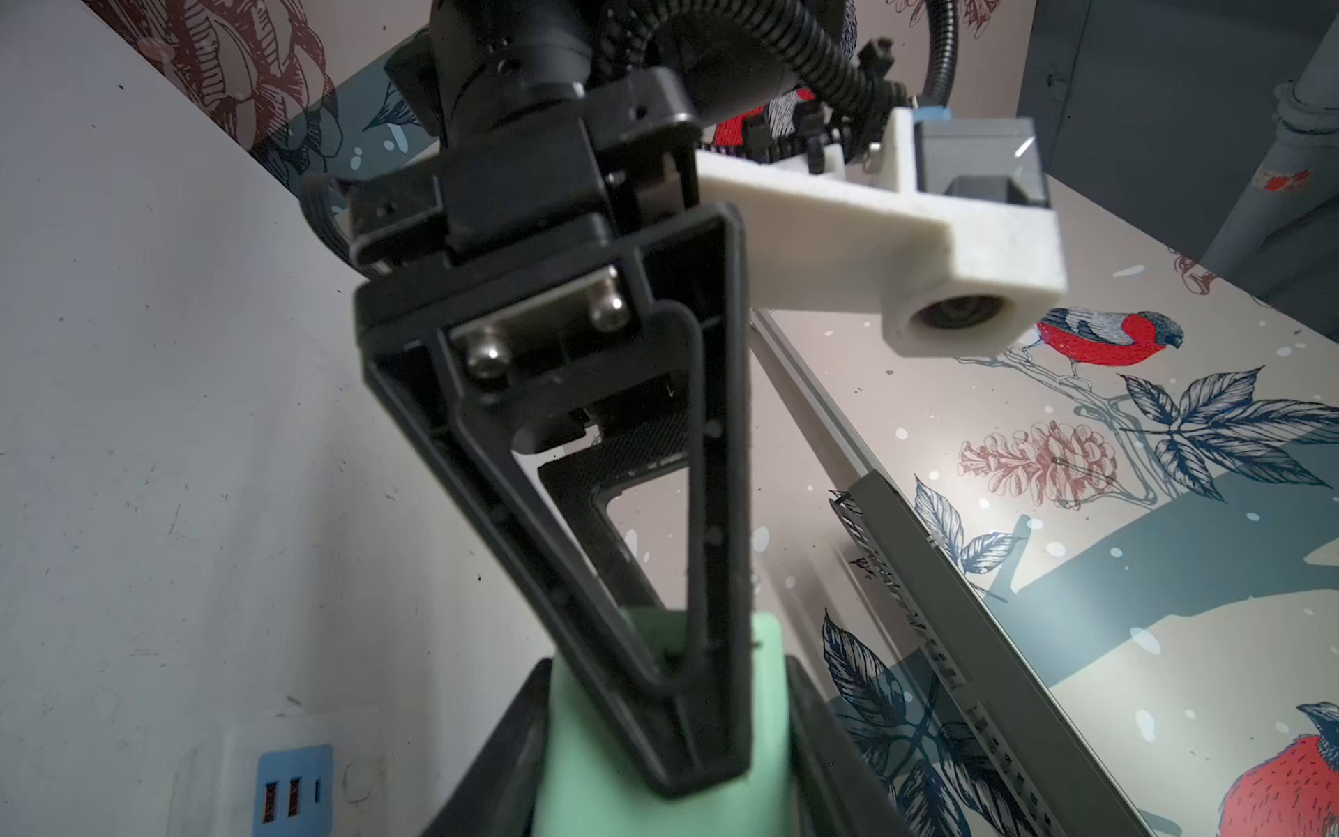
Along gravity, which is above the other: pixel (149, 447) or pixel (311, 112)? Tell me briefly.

Pixel (311, 112) is higher.

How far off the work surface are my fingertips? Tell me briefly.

The drop is 0.228 m.

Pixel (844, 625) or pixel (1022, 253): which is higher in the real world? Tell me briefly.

Pixel (1022, 253) is higher.

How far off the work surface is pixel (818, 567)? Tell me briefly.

Its height is 0.291 m.

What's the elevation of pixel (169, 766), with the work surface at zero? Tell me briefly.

Its height is 0.000 m.

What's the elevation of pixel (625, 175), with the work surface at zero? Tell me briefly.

It's 0.267 m up.

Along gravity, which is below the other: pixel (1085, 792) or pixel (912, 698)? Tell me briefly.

Pixel (912, 698) is lower.

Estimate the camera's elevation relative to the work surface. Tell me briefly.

The camera is at 0.261 m.

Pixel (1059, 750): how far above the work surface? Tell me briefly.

Its height is 0.371 m.

